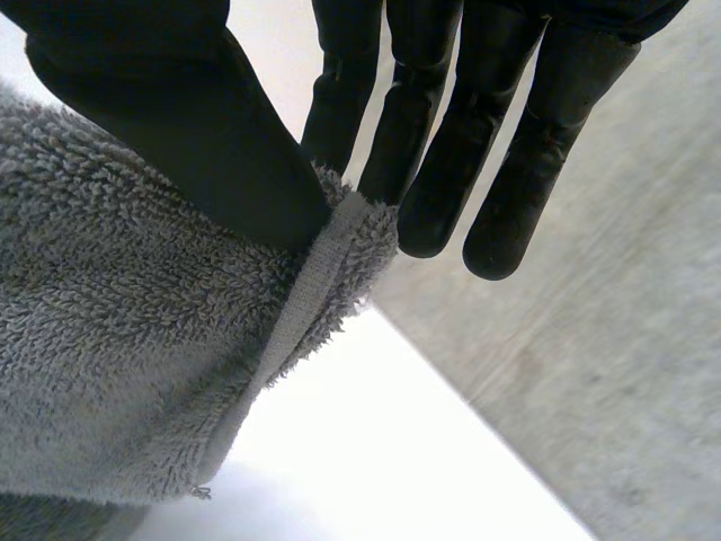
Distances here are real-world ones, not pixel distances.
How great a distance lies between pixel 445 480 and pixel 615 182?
0.425 meters

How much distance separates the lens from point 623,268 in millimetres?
554

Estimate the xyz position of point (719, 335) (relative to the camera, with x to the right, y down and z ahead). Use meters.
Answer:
(0.406, 0.077, 0.491)

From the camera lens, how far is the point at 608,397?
55.1 centimetres

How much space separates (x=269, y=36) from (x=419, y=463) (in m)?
0.684

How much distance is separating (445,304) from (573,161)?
0.273 metres

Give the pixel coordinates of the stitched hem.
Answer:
[321, 282]

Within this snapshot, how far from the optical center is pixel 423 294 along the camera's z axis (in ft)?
2.369

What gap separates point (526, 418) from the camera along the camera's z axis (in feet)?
1.992

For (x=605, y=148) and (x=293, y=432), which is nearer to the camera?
(x=293, y=432)

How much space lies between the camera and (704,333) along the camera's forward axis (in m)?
0.500

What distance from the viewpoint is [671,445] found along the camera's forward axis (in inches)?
20.02

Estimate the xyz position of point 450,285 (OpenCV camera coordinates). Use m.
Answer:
(0.146, 0.029, 0.694)

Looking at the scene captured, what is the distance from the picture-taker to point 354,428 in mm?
458

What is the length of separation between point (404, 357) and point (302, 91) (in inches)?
20.61

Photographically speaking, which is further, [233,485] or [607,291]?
[607,291]

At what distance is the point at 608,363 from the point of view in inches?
21.82
